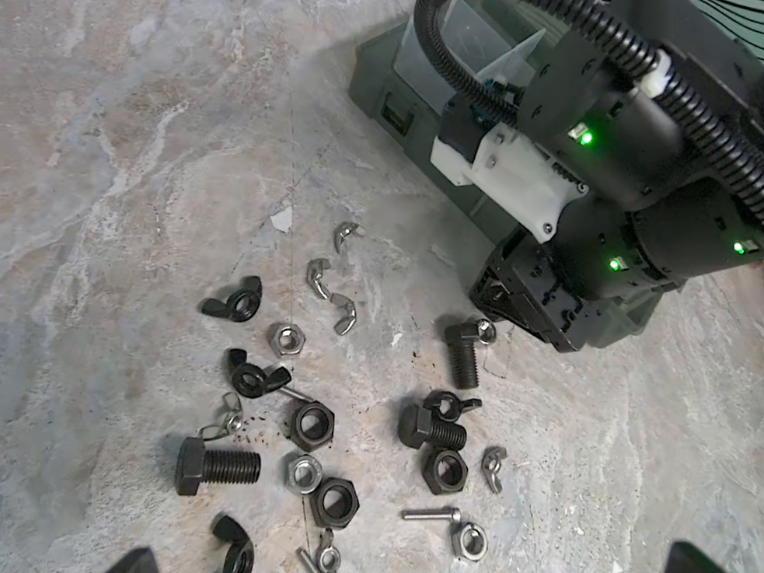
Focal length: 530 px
Input: Should the black bolt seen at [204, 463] be slid right or left to be centred horizontally, assuming the camera doesn't move?
a. right b. left
Output: a.
Input: Is the silver nut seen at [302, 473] farther than 300 mm from the gripper's fingertips by straight-line distance?
a. Yes b. No
Output: b.
